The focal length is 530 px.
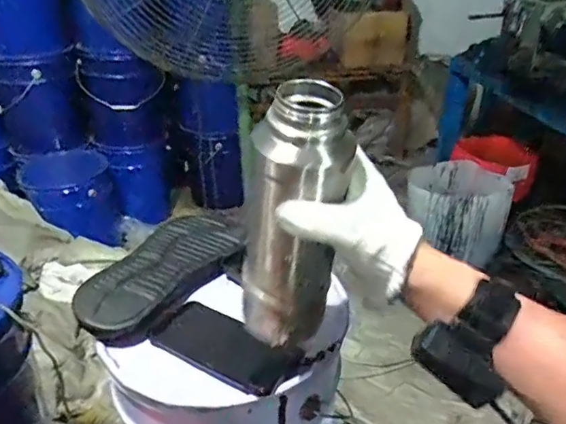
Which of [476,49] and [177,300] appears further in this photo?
[476,49]

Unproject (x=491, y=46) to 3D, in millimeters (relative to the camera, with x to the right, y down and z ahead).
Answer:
(898, -713, 2253)

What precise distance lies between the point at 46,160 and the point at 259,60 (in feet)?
3.208

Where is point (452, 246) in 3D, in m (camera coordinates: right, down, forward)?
(0.613, 0.124, 1.894)

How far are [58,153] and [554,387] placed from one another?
190.6 cm

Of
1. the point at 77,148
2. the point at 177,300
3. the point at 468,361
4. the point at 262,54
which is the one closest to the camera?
the point at 468,361

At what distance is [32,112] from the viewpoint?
74.81 inches

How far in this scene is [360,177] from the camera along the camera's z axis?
16.69 inches

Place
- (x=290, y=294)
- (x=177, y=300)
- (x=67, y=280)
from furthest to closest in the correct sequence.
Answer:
(x=67, y=280), (x=177, y=300), (x=290, y=294)

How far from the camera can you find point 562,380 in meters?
0.389

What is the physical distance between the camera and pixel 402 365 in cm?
141.6

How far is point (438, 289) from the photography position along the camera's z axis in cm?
41.1

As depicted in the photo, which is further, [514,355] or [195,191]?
[195,191]

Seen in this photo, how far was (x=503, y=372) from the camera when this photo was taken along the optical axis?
0.397 metres

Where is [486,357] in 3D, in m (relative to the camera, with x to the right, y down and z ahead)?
(0.154, 0.110, 0.398)

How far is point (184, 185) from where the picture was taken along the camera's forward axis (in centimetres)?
229.3

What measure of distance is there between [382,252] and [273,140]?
0.121 meters

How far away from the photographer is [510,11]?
5.775 ft

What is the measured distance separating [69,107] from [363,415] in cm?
145.1

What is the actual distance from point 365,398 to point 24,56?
1550 mm

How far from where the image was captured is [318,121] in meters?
0.380

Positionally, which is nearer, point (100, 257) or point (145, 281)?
point (145, 281)

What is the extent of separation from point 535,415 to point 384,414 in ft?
3.282
